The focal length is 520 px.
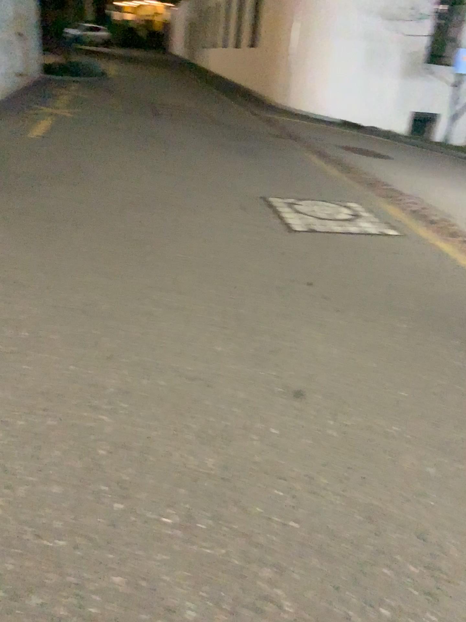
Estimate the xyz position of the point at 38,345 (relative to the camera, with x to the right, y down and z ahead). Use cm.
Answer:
(-91, 19, 244)

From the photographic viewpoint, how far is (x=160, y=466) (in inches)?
73.0

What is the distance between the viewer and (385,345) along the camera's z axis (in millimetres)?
2914

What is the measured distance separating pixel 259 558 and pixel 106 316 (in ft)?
5.18

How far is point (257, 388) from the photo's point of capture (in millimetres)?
2371

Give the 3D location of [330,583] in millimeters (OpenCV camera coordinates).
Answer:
(293, 832, 1540)

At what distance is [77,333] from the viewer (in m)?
2.57

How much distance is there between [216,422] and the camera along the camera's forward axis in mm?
2119

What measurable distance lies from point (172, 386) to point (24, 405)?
0.61m

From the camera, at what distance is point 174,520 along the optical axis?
5.44 ft

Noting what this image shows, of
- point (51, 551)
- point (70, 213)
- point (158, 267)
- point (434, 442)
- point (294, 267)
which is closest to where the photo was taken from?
point (51, 551)

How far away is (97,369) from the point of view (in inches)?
91.7

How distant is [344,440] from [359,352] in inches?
30.2

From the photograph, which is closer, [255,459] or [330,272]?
[255,459]

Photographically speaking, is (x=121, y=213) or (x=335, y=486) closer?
(x=335, y=486)

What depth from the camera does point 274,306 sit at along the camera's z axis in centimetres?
317

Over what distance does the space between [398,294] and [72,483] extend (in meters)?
2.61

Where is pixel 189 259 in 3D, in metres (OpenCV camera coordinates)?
(-0.30, -0.31, 3.65)

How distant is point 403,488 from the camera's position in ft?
6.32

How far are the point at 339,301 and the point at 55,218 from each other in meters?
2.25

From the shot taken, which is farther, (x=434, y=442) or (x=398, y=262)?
(x=398, y=262)

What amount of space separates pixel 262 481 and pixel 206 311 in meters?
1.31

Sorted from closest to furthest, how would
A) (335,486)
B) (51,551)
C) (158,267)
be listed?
(51,551)
(335,486)
(158,267)
